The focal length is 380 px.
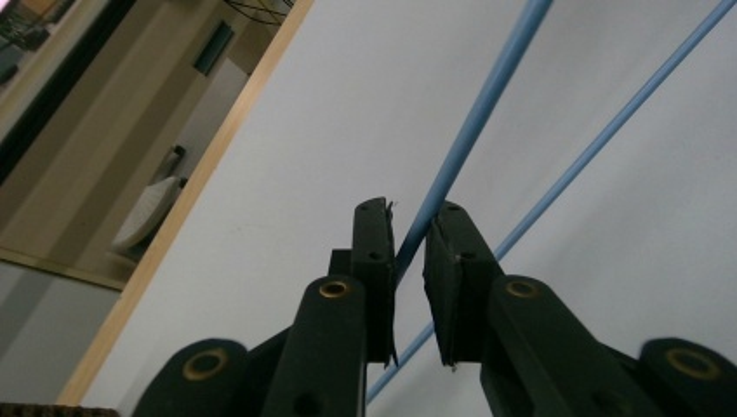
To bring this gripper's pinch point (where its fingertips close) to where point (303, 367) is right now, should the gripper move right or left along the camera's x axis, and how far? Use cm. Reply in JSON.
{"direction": "left", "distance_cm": 1.9}

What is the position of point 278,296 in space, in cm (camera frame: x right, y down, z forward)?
(-6.2, 6.0, 26.0)

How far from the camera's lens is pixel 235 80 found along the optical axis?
6.583ft

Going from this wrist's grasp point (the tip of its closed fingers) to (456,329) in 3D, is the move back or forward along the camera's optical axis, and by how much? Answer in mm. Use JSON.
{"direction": "back", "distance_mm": 33}

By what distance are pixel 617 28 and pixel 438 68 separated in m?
0.11

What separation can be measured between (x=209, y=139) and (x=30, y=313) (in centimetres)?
103.4

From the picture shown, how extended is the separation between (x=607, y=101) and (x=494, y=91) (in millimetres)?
145

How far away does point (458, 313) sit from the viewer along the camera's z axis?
0.259ft

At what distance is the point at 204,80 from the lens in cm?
136.0

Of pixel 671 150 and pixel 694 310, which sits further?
pixel 671 150

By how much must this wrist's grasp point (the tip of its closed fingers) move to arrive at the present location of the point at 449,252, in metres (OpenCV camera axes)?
(0.008, 0.002, -0.031)

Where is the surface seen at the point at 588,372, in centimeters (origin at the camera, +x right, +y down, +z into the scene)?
(2.9, 2.2, 5.0)

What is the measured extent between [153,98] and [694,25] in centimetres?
141.0

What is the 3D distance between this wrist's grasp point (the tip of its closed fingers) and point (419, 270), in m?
0.10

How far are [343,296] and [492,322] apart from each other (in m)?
0.03

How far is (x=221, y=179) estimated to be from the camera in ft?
1.24

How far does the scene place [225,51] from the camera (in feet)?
4.59

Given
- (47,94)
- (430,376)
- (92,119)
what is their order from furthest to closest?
(92,119)
(47,94)
(430,376)

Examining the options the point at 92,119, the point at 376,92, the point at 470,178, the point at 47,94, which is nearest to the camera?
the point at 470,178

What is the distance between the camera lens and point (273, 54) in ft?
1.61

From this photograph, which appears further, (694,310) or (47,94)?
(47,94)

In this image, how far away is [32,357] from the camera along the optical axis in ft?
3.60

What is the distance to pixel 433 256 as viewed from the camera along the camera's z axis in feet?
0.31

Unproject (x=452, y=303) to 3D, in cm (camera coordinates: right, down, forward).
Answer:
(1.7, 2.0, 7.9)

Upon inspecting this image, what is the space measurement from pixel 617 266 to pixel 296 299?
0.18 m

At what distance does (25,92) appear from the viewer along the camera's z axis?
927 mm

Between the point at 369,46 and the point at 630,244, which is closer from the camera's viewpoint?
the point at 630,244
